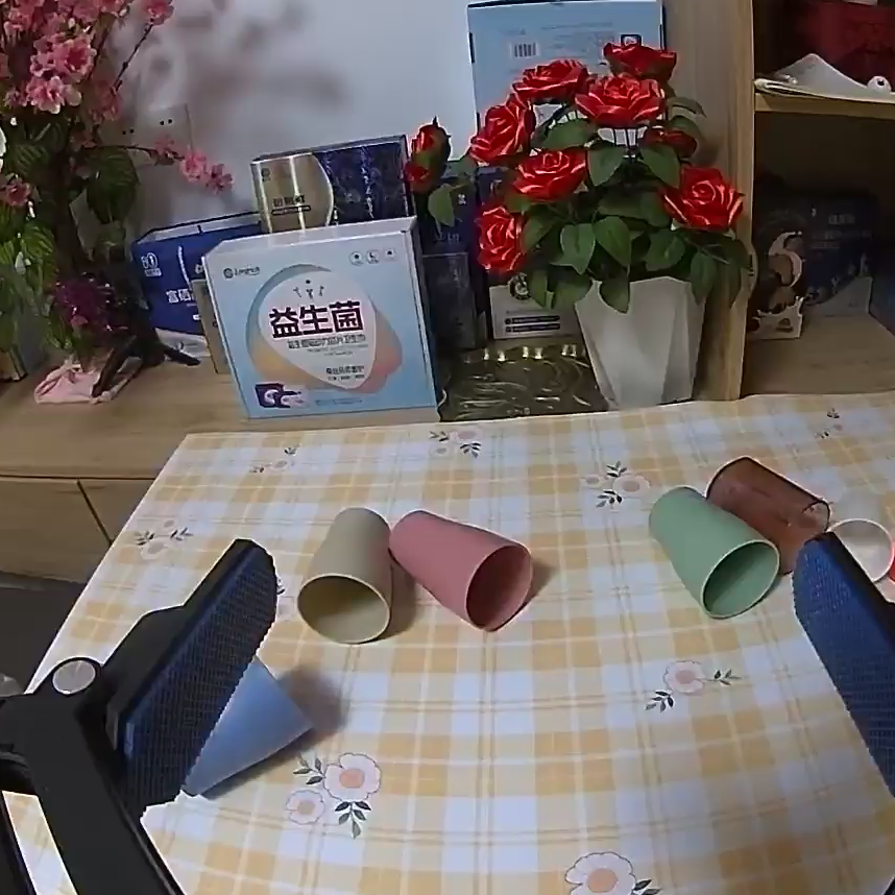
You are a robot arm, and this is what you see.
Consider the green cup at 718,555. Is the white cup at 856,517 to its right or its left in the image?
Right
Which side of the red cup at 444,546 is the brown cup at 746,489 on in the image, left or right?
Right
